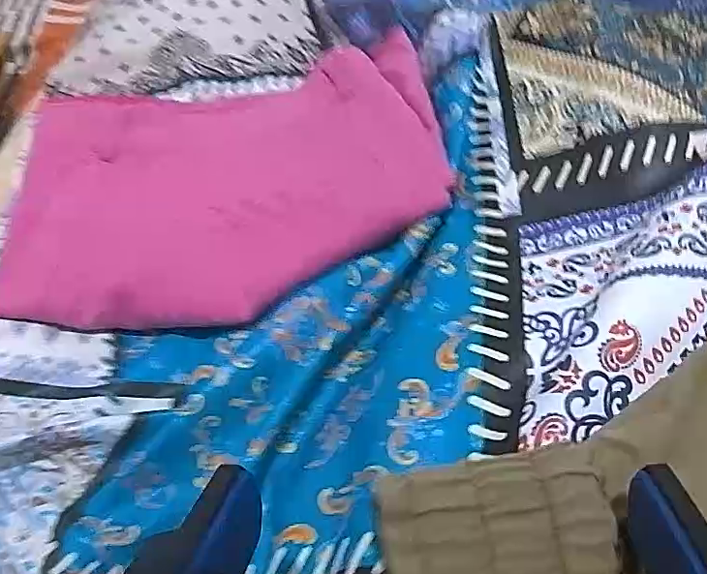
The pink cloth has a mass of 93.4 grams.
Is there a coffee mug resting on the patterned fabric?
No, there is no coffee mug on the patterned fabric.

I'm checking: pixel column 690, row 258 further than 7 cm from the camera? Yes or no?
yes

Which has the larger depth value, the bed at column 345, row 374 or the spot at column 500, row 567?
the bed

the depth at pixel column 226, row 524? Report lengths in cm. Round it.
9 cm

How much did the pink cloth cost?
The photo can't tell us what the pink cloth cost.

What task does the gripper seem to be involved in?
Handling or folding clothes

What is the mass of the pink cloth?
The pink cloth has a mass of 93.4 grams.

Tell me the distance between the bed at column 345, row 374 and the spot at column 500, row 567. Report lengths in cm. Round it.
12 cm

